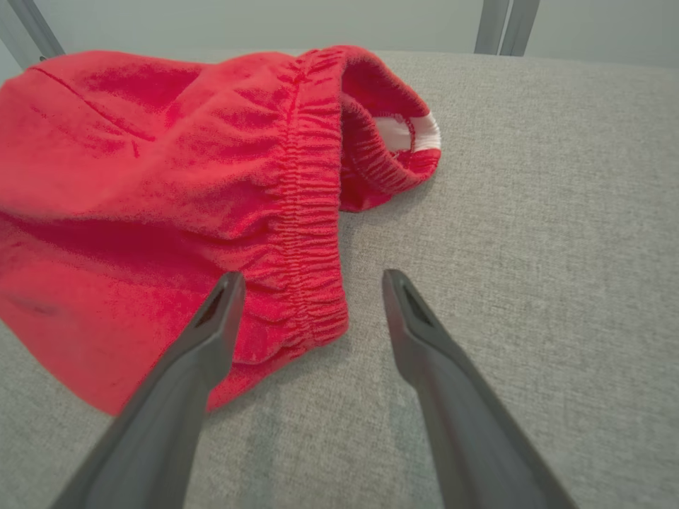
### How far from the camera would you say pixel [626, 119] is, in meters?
~0.227 m

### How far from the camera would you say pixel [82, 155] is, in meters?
~0.118 m

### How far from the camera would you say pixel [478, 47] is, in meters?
~0.558 m

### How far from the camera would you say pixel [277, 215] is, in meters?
~0.112 m

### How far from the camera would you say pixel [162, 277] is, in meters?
~0.118 m

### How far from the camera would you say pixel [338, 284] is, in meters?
~0.120 m

